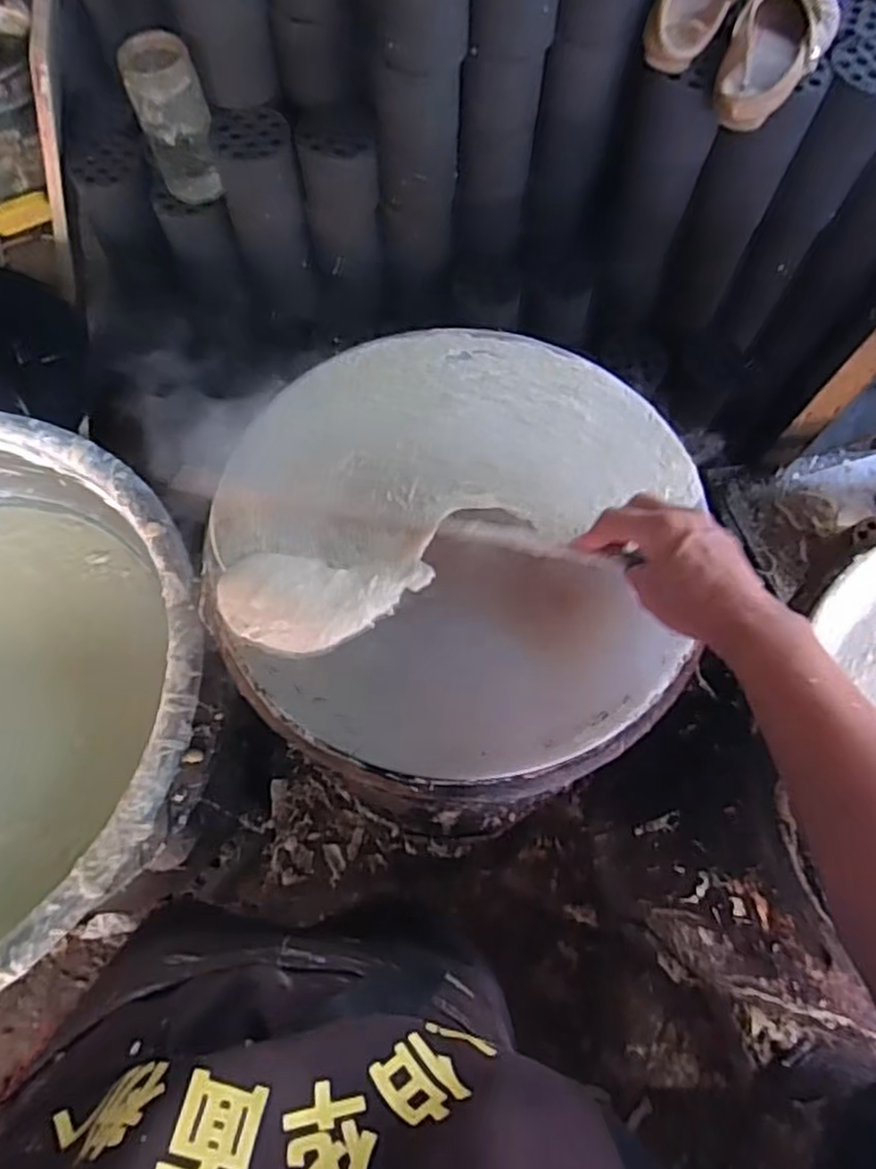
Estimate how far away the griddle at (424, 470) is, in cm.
53.6
